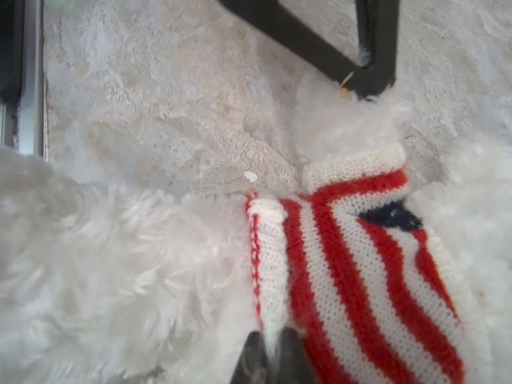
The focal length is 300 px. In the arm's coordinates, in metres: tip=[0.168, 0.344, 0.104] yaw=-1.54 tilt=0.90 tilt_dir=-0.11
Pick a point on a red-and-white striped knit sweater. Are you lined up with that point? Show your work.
Red-and-white striped knit sweater: at (353, 283)
Spot straight below the gripper: (262, 348)
Gap right in the picture ≈ 0.034 m
Gap up in the picture ≈ 0.018 m
Picture right, in the arm's axes = (cos(yaw), sin(yaw)) = (cos(-1.54), sin(-1.54)) = (0.031, -1.000)
Picture up, in the arm's axes = (-sin(yaw), cos(yaw)) = (1.000, 0.031)
Move = gap right × picture right + gap up × picture up = 0.034 × (0.031, -1.000) + 0.018 × (1.000, 0.031) = (0.019, -0.033) m
Target = tip + move = (0.168, 0.344) + (0.019, -0.033) = (0.187, 0.311) m
Length of the move = √(0.019² + (-0.033)²) = 0.038 m
Lined up (within 0.02 m)? 0.038 ≥ 0.02, so no
